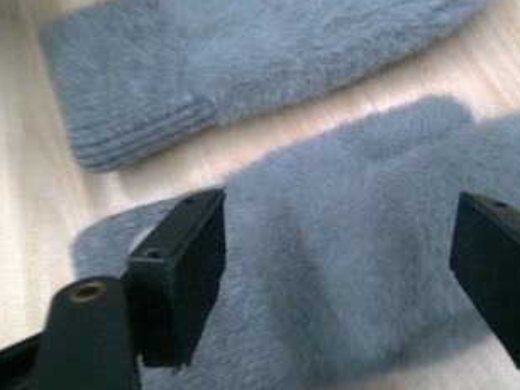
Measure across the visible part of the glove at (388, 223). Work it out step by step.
Actual size ≈ 9.6 cm
Edges: (356, 122), (433, 361)
Size in the image = √((433 - 356)² + (361 - 122)²) = 251 px
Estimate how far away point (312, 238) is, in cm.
12.9
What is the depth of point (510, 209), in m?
0.085
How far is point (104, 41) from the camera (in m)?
0.161
